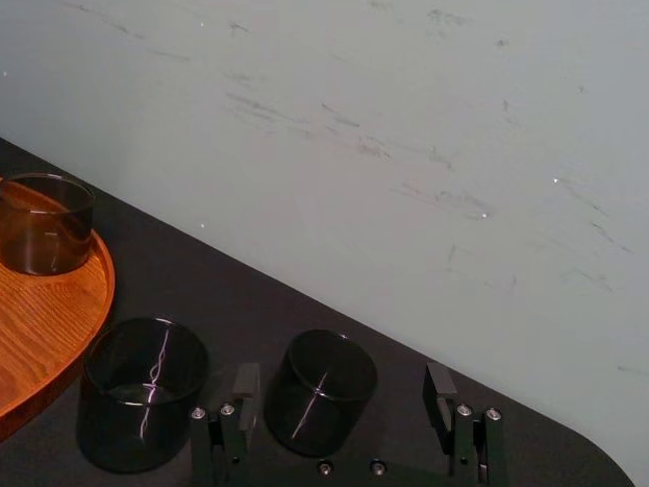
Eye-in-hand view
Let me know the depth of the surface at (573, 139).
From the viewpoint of this photo, the surface at (573, 139) is 334 mm away.
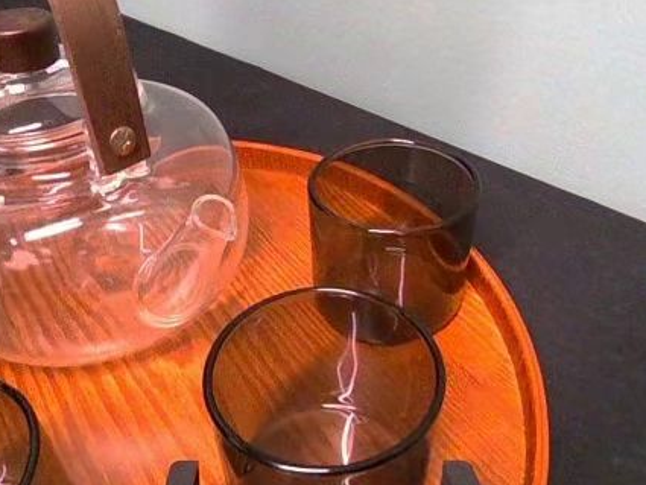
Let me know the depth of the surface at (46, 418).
From the viewpoint of this photo, the surface at (46, 418) is 225 mm away.
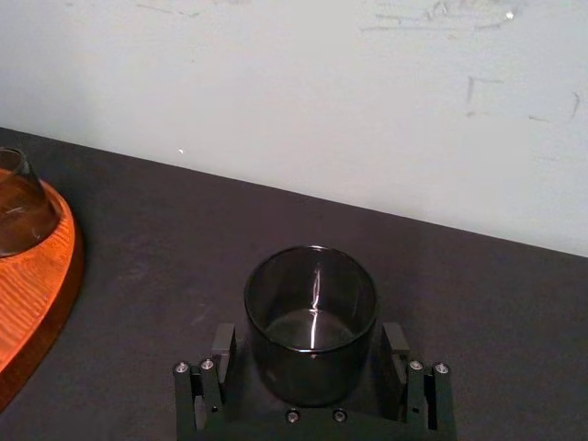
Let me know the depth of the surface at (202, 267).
From the viewpoint of this photo, the surface at (202, 267) is 275 mm away.
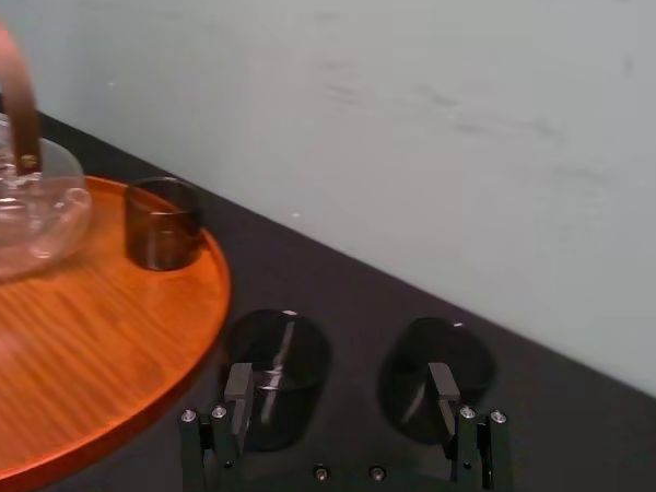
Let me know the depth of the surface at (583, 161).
From the viewpoint of this photo, the surface at (583, 161) is 357 mm away.
